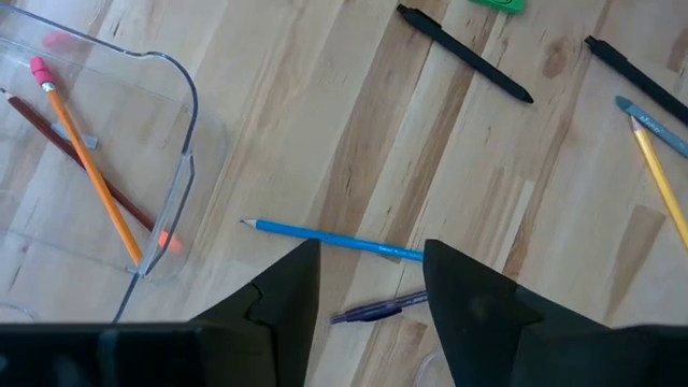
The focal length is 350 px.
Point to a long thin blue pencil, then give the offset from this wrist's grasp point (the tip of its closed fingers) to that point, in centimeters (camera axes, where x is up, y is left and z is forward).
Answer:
[331, 237], offset (-1.5, 2.3, 18.8)

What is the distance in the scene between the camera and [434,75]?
310mm

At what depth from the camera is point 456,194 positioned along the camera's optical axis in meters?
0.309

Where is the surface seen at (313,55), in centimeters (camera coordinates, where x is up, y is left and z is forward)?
(12.4, 2.9, 30.5)

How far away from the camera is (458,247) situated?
308mm

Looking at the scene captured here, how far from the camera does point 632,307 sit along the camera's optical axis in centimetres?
31.6

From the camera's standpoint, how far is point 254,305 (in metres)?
0.065

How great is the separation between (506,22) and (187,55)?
0.940 ft

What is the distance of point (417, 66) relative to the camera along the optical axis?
0.310m

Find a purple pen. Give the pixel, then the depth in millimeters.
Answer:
(378, 307), 300 millimeters

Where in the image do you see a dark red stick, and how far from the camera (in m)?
(53,135), 0.288 m

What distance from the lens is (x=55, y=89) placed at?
287mm

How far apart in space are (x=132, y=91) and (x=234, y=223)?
0.142 metres

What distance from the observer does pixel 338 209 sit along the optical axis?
0.994 feet

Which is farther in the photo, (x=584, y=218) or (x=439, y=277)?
(x=584, y=218)

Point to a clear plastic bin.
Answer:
(177, 141)

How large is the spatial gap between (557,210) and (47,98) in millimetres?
454

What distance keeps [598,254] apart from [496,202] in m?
0.108

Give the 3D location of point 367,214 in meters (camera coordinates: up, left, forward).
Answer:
(-0.016, -0.018, 0.304)

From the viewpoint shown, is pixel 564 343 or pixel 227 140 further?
pixel 227 140
